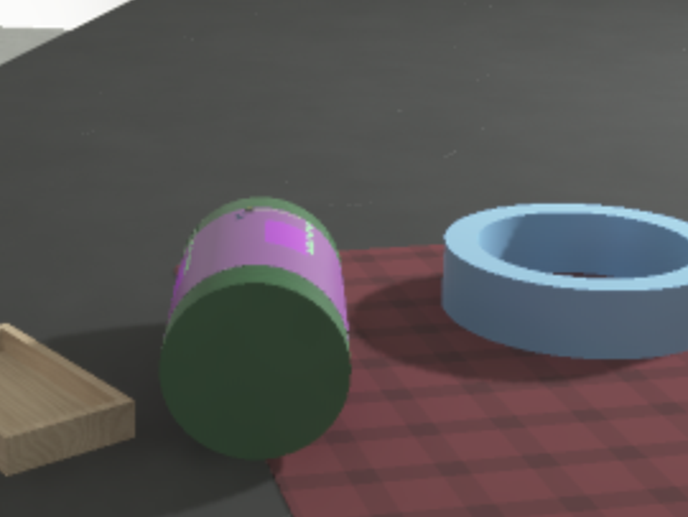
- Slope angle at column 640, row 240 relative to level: 90 deg
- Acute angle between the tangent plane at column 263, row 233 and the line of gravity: 87 deg
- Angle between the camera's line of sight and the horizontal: 19 deg
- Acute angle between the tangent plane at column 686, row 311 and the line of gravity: 0 deg
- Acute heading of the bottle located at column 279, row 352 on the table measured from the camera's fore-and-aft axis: 2 deg
